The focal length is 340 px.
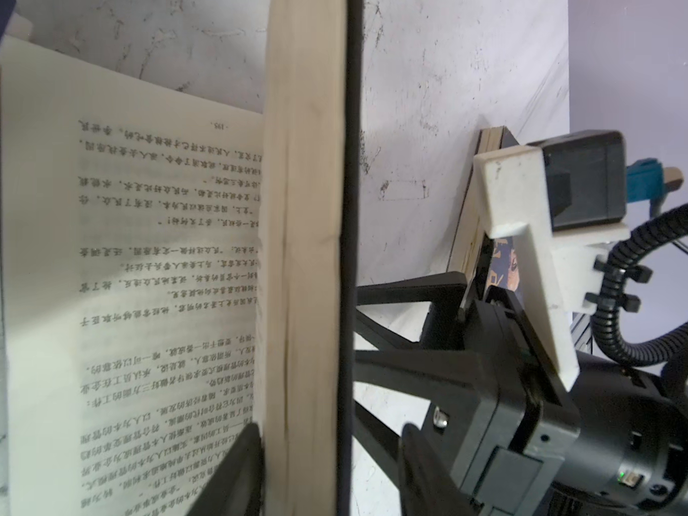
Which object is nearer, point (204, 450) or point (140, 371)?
point (140, 371)

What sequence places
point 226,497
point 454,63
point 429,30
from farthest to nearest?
1. point 454,63
2. point 429,30
3. point 226,497

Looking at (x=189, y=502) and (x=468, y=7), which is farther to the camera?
(x=468, y=7)

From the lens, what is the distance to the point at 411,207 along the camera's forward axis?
25.4cm

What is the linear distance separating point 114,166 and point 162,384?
0.092 metres

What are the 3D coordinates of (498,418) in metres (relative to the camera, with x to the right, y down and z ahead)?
(0.053, 0.052, 0.121)

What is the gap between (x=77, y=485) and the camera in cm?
14.2

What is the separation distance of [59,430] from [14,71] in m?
0.126

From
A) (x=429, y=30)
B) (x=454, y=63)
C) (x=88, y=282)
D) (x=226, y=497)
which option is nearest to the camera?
(x=226, y=497)

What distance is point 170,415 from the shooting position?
161 mm

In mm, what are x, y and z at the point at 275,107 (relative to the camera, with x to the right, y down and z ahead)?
(-15, -30, 72)

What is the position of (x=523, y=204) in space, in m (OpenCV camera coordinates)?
(0.066, -0.019, 0.128)

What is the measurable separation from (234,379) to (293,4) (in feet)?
0.532

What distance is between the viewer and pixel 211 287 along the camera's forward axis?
16.6cm

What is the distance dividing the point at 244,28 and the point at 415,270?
0.604 feet

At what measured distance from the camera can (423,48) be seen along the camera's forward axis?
24.2cm

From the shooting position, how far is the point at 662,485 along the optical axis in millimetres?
141

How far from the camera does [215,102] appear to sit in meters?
0.156

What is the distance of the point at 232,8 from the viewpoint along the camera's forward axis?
156mm

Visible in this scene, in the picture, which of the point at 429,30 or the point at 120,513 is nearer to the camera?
the point at 120,513

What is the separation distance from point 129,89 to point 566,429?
200mm

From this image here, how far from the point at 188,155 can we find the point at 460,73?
0.731 feet

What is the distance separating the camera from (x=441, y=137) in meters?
0.266
